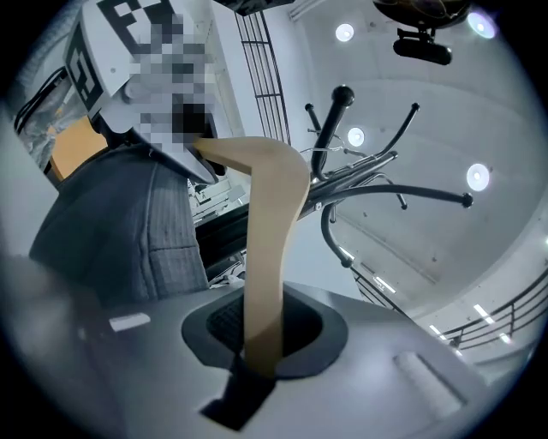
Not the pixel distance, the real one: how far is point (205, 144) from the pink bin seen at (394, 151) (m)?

Can't see any pink bin

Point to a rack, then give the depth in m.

(349, 177), 0.19 m

